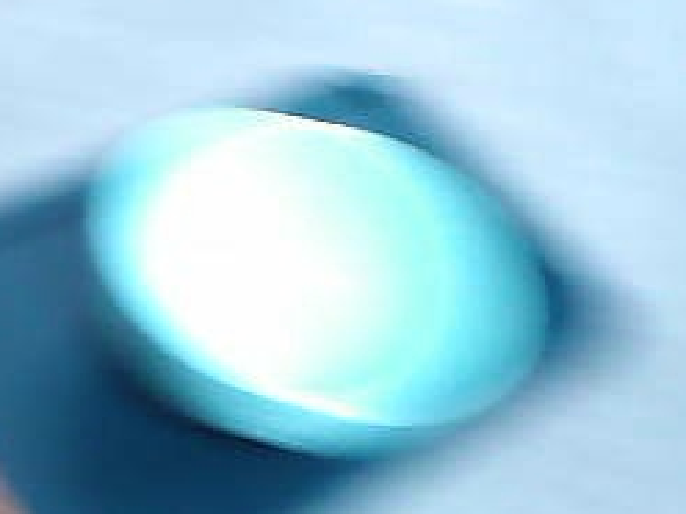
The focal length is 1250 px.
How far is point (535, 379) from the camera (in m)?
0.470
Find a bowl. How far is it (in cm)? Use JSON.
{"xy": [325, 283], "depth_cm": 43.0}
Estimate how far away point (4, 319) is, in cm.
42.2
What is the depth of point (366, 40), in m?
0.571
